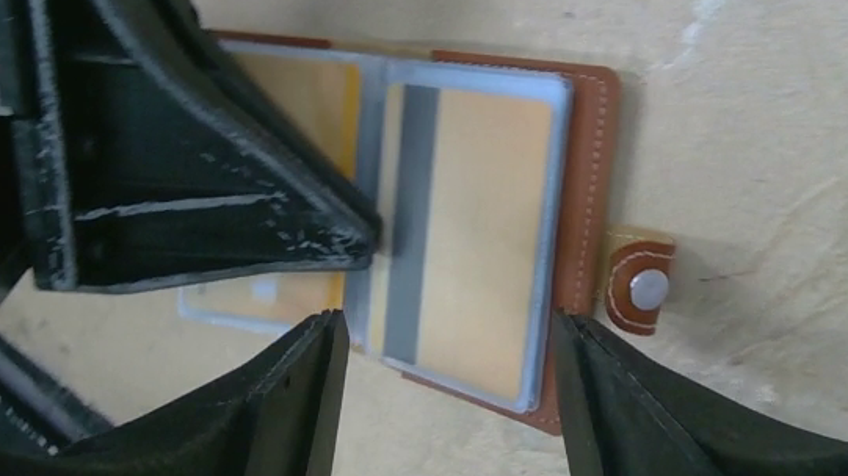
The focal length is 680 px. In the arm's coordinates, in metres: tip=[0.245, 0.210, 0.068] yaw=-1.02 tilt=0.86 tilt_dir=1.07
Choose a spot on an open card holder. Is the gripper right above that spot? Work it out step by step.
Open card holder: at (591, 180)
Where the gripper would land: (535, 255)
Offset right in the image ~ 0.014 m
Offset up in the image ~ 0.022 m
Image right, in the arm's axes = (cos(yaw), sin(yaw)) = (cos(-1.02), sin(-1.02)) = (0.523, -0.852)
Image up, in the arm's axes = (-sin(yaw), cos(yaw)) = (0.852, 0.523)
Move = offset right * image right + offset up * image up = 0.014 * (0.523, -0.852) + 0.022 * (0.852, 0.523) = (0.026, 0.000) m
Target = tip + move = (0.245, 0.210) + (0.026, 0.000) = (0.271, 0.210) m
Distance to move = sqrt(0.026**2 + 0.000**2) = 0.026 m
Lined up (within 0.02 m)? 0.026 >= 0.02, so no
